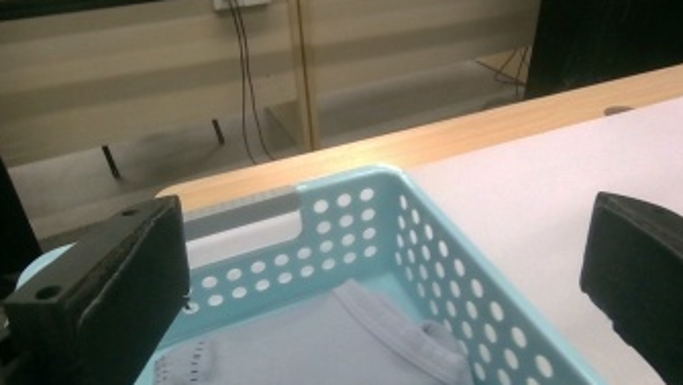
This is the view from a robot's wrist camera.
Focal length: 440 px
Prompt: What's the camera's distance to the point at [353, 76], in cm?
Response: 156.0 cm

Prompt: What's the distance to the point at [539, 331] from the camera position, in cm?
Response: 17.7 cm

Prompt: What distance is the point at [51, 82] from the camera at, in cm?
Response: 115.8 cm

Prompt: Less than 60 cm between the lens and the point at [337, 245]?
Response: yep

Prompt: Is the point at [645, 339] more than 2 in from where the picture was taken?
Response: yep

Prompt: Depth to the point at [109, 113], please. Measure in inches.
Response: 49.5 in

